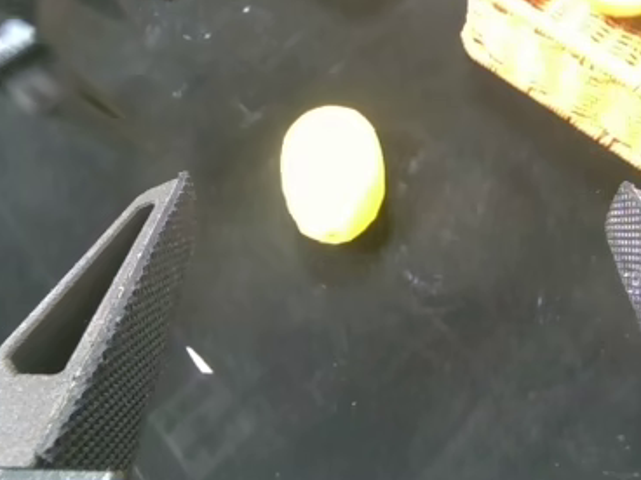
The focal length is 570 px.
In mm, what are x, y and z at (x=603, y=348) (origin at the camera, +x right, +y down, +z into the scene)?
(154, 59, 298)

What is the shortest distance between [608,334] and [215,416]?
22.5 cm

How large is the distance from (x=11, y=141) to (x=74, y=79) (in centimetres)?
15.8

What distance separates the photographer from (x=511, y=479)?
286 millimetres

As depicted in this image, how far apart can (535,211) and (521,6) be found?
0.119 metres

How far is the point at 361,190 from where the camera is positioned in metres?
0.318

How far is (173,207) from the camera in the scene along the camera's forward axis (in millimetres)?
122

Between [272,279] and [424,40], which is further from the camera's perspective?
[424,40]

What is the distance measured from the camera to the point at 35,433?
0.077 meters

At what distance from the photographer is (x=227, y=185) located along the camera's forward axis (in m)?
0.383

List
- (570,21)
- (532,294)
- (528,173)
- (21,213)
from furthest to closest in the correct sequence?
1. (21,213)
2. (570,21)
3. (528,173)
4. (532,294)

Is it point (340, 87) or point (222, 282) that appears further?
point (340, 87)

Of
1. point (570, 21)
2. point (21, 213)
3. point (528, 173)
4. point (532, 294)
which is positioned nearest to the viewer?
point (532, 294)

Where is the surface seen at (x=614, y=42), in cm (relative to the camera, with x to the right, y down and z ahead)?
(19.5, -13.1, 35.8)

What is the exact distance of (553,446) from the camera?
287mm

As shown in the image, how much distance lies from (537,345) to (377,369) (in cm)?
9.0

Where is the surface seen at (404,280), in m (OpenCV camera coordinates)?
(0.051, 0.024, 0.335)

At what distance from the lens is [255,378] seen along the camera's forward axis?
1.095ft

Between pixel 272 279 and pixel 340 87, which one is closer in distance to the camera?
pixel 272 279

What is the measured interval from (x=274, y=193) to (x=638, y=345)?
23.3 centimetres

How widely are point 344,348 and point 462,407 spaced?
73 mm

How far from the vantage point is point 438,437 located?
0.301 metres

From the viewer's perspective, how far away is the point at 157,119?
0.415 metres
